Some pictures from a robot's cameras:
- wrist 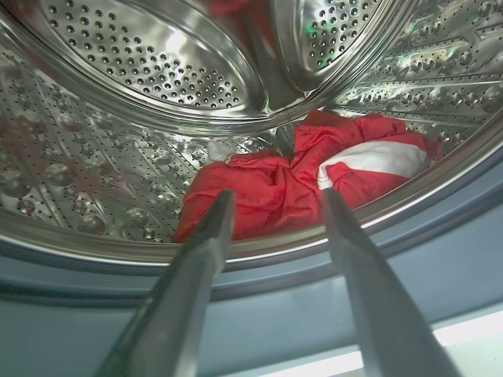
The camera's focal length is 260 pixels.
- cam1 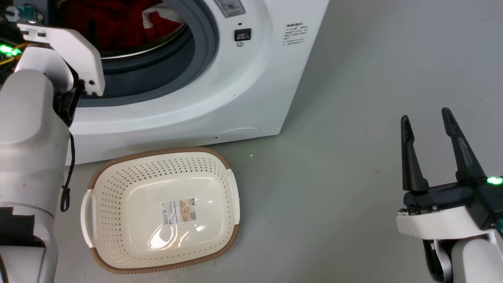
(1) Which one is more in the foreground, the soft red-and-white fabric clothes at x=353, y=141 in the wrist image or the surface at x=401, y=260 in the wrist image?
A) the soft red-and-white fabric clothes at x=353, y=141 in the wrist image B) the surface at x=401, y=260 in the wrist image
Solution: B
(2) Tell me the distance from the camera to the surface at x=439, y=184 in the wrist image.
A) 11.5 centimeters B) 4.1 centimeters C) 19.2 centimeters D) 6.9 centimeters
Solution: C
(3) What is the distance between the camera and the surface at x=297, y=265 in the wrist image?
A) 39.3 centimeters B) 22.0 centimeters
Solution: B
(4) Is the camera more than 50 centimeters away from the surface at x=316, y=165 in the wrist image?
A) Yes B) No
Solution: B
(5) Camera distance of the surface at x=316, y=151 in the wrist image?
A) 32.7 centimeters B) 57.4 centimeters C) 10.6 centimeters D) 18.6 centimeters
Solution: A
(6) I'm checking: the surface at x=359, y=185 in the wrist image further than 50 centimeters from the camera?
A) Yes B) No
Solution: B
